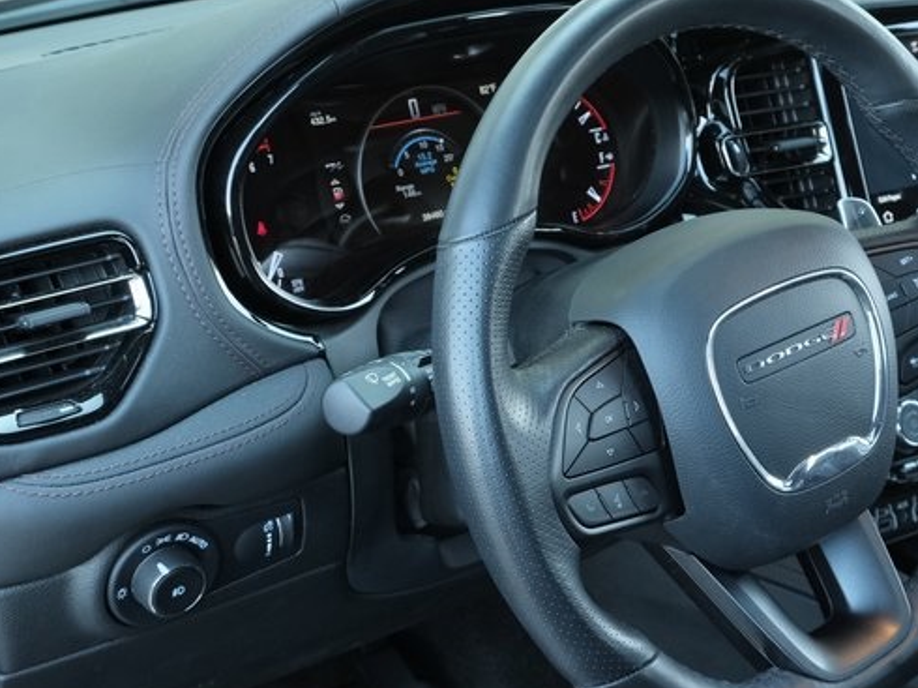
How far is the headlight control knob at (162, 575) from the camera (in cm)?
72.9
